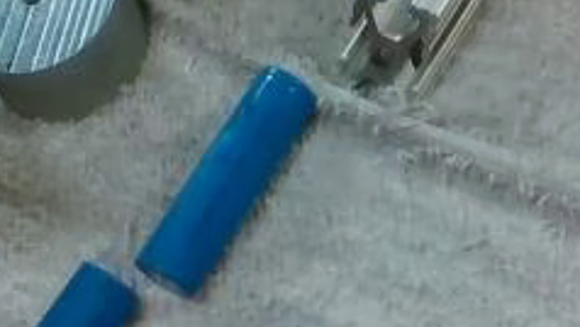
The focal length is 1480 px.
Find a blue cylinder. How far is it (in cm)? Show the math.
Pixel: (249, 152)
Edges: (163, 283), (296, 78)
Size in pixels = √((296 − 163)² + (283 − 78)²) = 244 px
True size ≈ 6.6 cm
Depth = focal length × true size / size in pixels = 1480 × 6.6 / 244 = 40.0 cm
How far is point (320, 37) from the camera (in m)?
0.42
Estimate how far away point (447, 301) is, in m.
0.37
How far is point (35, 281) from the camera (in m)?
0.40
